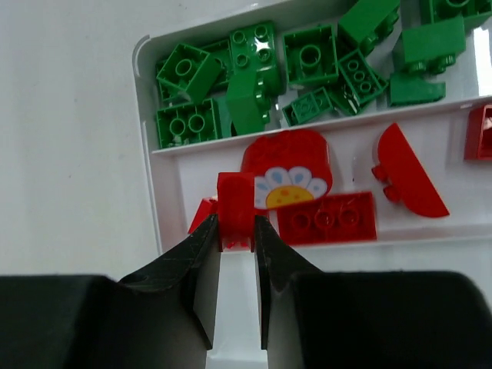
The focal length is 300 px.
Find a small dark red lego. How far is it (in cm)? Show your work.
Position in the image: (400, 168)
Edge pixels: (380, 140), (425, 216)
Apparent size = sqrt((425 - 380)^2 + (216 - 140)^2) = 88 px
True size: about 5.3 cm
Depth = focal length * true size / apparent size = 300 * 5.3 / 88 = 18.1 cm
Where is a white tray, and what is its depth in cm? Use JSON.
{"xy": [412, 241], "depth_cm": 19.9}
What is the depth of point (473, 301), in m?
0.032
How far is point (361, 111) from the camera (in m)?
0.201
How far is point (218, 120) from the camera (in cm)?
22.2
